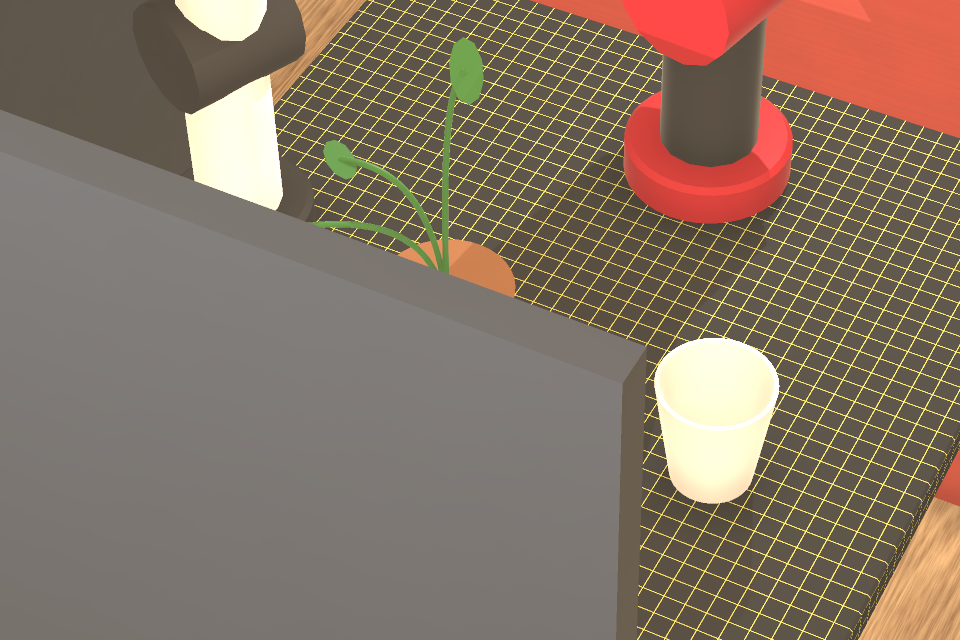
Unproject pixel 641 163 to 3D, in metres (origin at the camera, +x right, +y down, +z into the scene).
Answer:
(0.113, -0.110, 1.786)

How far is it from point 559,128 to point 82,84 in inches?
15.26

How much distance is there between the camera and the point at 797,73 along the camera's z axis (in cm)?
220.5

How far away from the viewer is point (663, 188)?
1777 mm

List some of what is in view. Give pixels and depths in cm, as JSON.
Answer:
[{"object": "cup", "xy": [715, 399], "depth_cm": 162.8}]

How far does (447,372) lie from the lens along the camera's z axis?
3.105 ft

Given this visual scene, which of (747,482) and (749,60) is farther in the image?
(749,60)

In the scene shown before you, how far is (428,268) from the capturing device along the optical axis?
0.942 metres

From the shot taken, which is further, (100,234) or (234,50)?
(234,50)

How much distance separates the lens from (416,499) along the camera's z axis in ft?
3.323

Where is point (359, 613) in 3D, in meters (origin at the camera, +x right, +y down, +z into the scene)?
(-0.052, 0.126, 1.093)

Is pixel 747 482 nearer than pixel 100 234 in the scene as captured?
No

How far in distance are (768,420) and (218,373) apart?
0.620m

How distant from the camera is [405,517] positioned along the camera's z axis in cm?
102.5

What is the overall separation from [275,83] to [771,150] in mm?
1236

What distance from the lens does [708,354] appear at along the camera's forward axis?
160.6 cm

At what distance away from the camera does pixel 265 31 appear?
1639 mm

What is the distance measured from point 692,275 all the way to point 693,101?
0.120m
